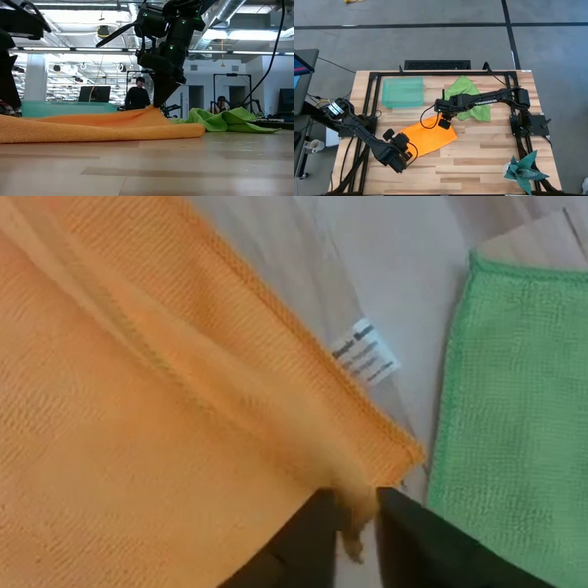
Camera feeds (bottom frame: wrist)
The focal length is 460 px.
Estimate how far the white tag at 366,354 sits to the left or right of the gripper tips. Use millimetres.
Just about 10 mm right.
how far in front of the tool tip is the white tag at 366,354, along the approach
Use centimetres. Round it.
That'd be 7 cm.
